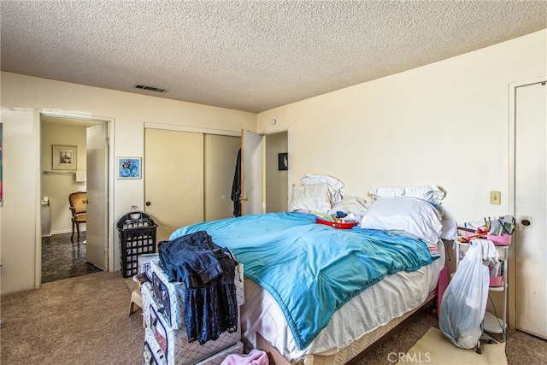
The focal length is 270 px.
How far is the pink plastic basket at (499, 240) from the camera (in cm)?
191.3
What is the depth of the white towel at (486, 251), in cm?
183.7
